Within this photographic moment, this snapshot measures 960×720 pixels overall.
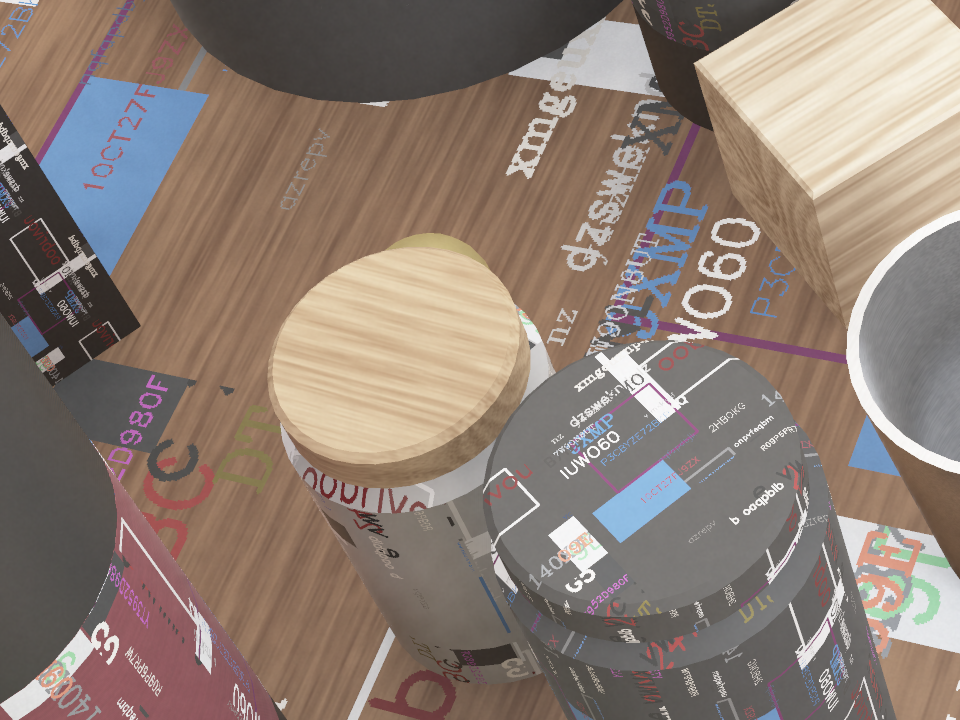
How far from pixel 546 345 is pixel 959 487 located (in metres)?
0.185

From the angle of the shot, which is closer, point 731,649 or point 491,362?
point 731,649

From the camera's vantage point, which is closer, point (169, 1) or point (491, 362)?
point (491, 362)

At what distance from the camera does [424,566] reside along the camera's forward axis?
64.6 cm

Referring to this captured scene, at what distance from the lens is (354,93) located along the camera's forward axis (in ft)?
2.738

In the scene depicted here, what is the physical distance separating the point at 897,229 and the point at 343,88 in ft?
0.672

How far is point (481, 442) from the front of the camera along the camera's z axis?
2.028ft

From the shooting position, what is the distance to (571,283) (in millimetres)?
774

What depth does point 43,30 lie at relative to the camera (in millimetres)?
897

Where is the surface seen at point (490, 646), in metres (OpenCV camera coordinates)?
(0.003, 0.075, 0.679)

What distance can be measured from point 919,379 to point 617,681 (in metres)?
0.156

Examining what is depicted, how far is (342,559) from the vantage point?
73.9cm

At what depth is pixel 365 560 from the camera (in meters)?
0.656

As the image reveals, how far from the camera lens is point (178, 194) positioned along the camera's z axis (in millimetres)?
836

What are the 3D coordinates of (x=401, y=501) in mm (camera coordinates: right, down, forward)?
(-19, 34, 624)

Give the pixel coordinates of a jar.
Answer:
[677,545]

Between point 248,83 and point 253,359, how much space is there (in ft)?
0.373

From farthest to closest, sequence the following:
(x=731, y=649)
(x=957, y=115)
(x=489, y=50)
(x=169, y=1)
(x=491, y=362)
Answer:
(x=169, y=1) → (x=489, y=50) → (x=957, y=115) → (x=491, y=362) → (x=731, y=649)
